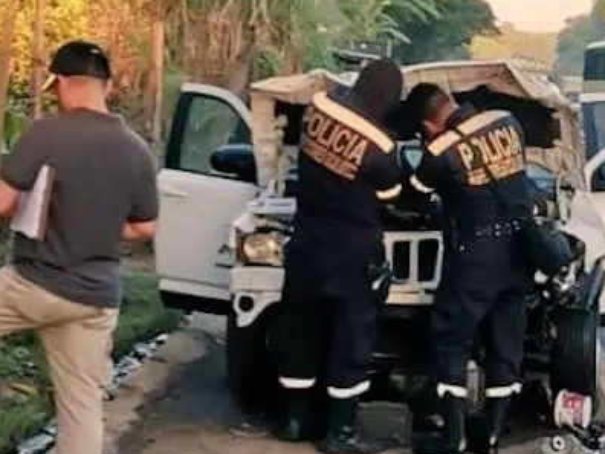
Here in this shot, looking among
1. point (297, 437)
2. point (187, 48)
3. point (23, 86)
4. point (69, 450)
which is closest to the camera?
point (69, 450)

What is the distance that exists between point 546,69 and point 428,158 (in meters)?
2.71

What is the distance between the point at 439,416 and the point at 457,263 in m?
0.78

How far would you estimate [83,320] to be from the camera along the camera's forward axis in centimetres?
605

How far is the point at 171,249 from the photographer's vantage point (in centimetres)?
984

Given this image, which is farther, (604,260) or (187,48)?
(187,48)

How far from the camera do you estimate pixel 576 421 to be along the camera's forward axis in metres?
8.31

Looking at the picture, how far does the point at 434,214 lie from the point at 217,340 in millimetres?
3283

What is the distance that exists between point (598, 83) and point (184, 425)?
3441 cm

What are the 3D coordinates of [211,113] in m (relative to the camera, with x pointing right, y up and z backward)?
(-0.56, 0.70, -10.45)

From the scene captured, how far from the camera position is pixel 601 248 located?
8.73m

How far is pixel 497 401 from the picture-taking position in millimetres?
7966

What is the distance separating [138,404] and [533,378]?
208 cm

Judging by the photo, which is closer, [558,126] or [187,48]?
[558,126]

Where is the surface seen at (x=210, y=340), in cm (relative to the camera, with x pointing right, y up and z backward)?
(-62, -75, -1131)

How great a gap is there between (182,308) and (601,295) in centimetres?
262

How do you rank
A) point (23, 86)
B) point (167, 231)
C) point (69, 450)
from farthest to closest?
point (23, 86) → point (167, 231) → point (69, 450)

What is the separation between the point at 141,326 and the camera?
1091 centimetres

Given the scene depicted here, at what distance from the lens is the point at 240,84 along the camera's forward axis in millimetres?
19817

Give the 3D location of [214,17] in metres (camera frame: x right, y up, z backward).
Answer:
(-1.06, 2.52, -20.39)

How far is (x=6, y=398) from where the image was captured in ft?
26.3

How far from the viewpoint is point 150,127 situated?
52.6ft

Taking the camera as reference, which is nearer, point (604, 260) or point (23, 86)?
point (604, 260)
